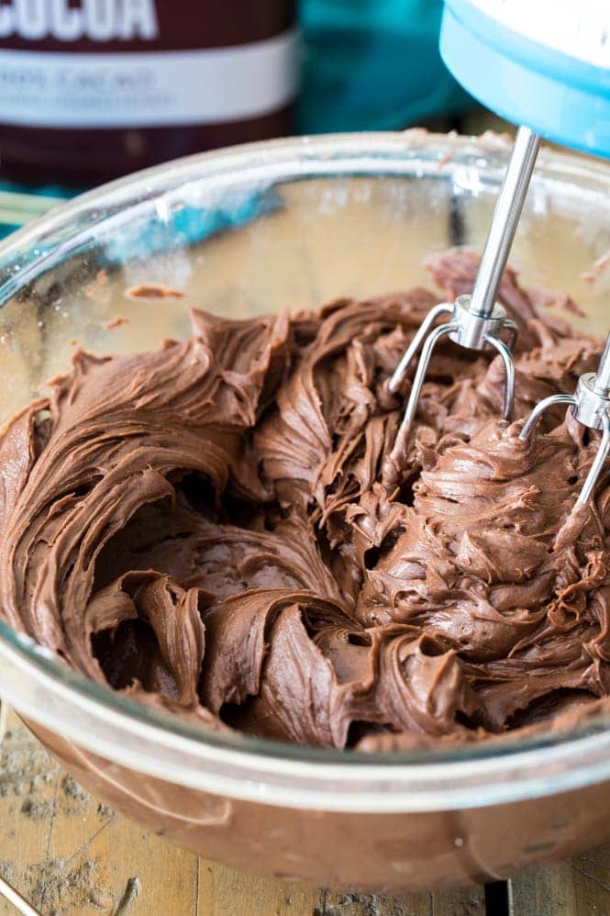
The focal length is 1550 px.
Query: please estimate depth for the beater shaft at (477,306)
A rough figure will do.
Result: 510 mm.
